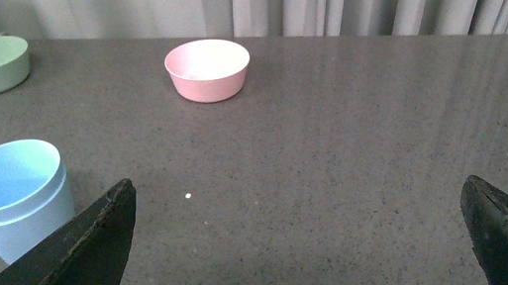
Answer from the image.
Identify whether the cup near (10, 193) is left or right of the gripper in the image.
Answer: left
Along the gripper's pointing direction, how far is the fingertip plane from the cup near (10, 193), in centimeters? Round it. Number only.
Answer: 18
